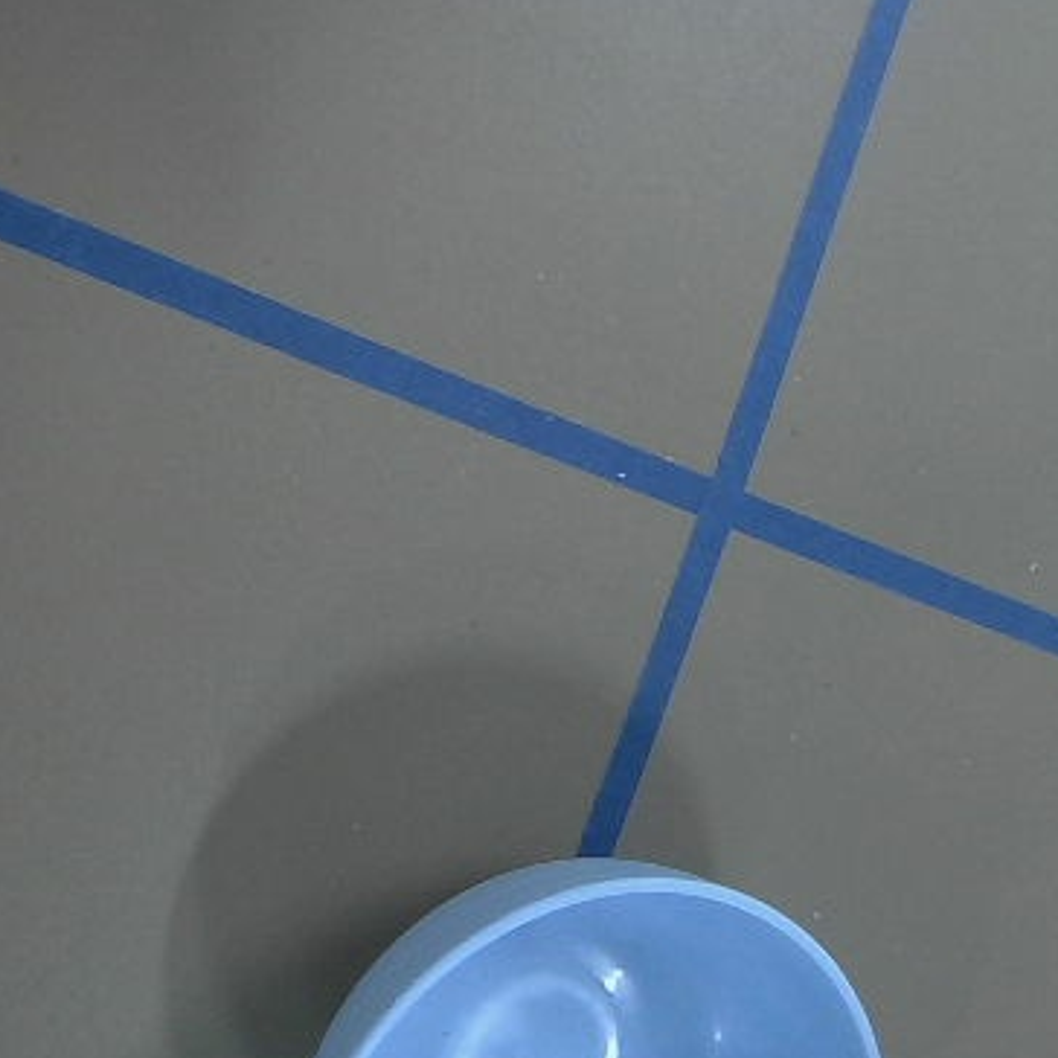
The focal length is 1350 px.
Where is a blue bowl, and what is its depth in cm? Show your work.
Location: (576, 969)
Edge pixels: (373, 969), (838, 969)
Span in pixels = 838 − 373 = 465 px
Physical span ≈ 10.3 cm
Depth = focal length × physical span ÷ span in pixels = 1350 × 10.3 ÷ 465 = 29.9 cm
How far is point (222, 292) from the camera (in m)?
0.293
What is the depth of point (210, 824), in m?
0.301
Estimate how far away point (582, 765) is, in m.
0.331
